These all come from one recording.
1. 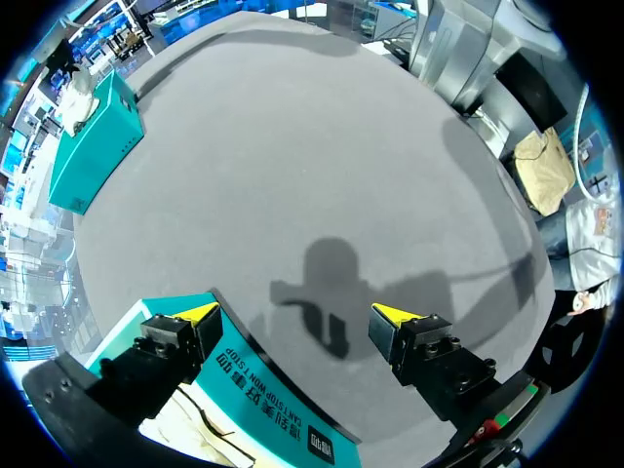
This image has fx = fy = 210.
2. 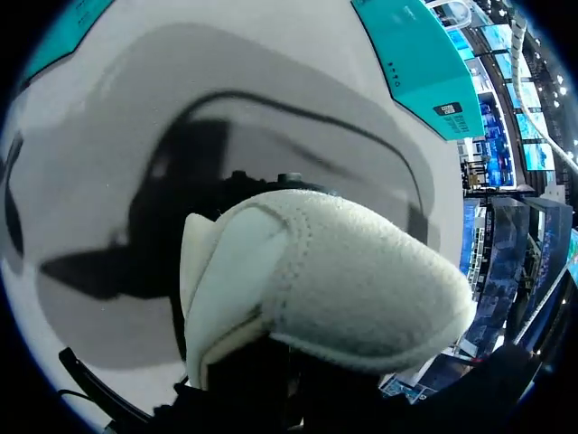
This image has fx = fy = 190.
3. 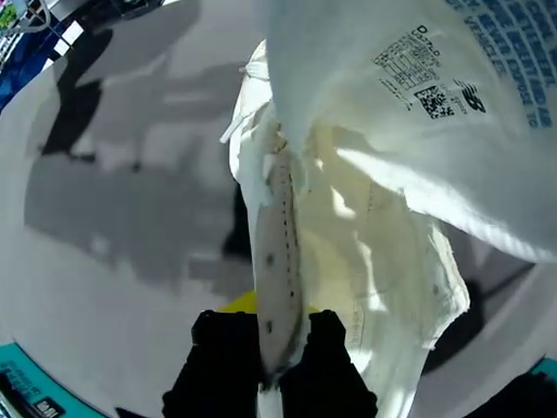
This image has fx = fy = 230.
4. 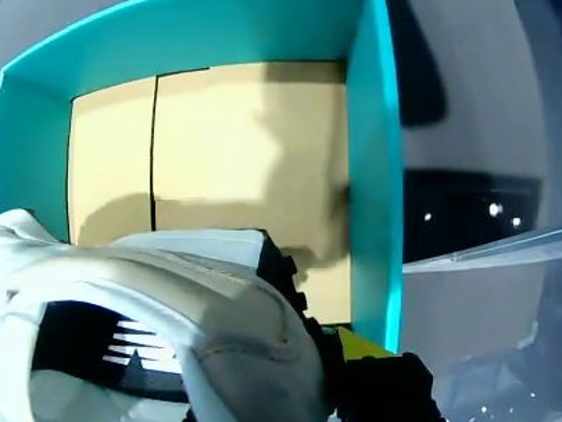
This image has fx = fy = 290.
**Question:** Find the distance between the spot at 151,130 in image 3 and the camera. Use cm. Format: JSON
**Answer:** {"answer_cm": 18.0}

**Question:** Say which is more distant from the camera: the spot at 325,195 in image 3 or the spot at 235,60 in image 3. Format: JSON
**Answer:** {"answer": "spot at 235,60 in image 3"}

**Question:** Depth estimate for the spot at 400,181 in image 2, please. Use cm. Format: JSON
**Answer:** {"answer_cm": 23.1}

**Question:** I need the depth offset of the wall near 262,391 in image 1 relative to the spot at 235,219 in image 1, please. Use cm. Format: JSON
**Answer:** {"answer_cm": -10.7}

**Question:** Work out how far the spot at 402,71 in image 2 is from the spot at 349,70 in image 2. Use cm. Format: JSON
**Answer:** {"answer_cm": 10.4}

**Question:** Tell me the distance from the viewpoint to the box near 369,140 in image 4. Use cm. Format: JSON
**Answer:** {"answer_cm": 19.5}

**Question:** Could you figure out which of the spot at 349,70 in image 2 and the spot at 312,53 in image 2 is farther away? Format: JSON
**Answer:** {"answer": "spot at 349,70 in image 2"}

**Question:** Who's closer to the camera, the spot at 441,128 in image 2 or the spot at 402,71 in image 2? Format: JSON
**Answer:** {"answer": "spot at 402,71 in image 2"}

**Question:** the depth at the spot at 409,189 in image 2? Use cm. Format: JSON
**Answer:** {"answer_cm": 24.7}

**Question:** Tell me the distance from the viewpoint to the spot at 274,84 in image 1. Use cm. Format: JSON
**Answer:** {"answer_cm": 34.3}

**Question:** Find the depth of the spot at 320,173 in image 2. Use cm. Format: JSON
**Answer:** {"answer_cm": 15.8}

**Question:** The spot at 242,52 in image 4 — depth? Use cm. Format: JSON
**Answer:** {"answer_cm": 26.1}

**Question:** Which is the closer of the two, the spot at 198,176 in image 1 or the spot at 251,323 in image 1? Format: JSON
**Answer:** {"answer": "spot at 251,323 in image 1"}

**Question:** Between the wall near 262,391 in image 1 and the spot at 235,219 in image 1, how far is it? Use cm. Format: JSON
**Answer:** {"answer_cm": 23.3}

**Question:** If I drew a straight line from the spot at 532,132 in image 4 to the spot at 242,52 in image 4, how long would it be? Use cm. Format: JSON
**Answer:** {"answer_cm": 36.6}

